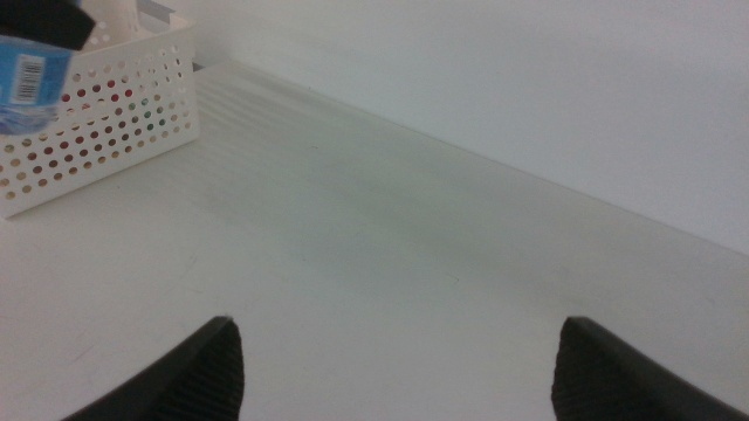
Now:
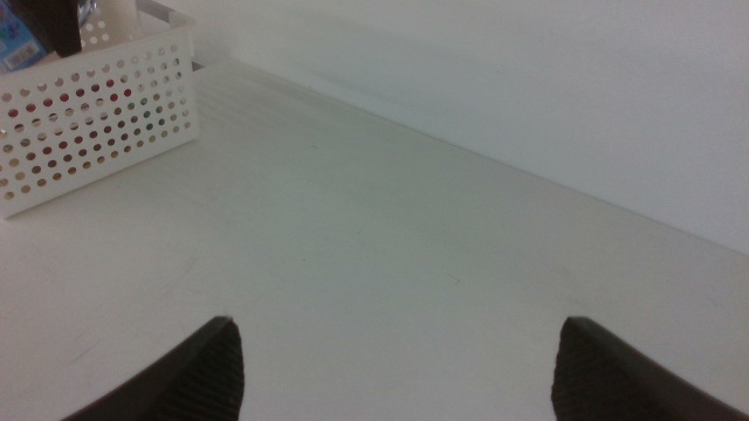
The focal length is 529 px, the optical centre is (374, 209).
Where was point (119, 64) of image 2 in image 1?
[120, 65]
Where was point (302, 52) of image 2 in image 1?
[302, 52]
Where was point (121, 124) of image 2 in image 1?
[121, 124]
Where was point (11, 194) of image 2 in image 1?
[12, 194]
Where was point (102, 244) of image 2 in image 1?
[103, 244]
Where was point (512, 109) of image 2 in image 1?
[511, 109]
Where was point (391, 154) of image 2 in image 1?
[391, 155]
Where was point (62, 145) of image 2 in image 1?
[63, 145]
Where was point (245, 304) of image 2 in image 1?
[245, 304]
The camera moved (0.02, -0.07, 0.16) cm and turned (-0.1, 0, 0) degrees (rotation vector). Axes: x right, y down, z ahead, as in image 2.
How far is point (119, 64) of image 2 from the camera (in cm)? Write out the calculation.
In image 1: (120, 65)
Lens distortion: small
Corrected for the turn = (120, 65) rotated by (0.1, 0, 0) degrees = (120, 64)
Parallax in x = 120 - 119 = 1 px, too small to triangulate
Estimated depth ~ 55.5 cm
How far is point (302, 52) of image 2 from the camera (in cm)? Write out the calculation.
In image 1: (302, 52)
Lens distortion: small
Corrected for the turn = (302, 52) rotated by (0.1, 0, 0) degrees = (302, 51)
Parallax in y = 51 - 52 = -1 px, too small to triangulate
Estimated depth ~ 79.4 cm
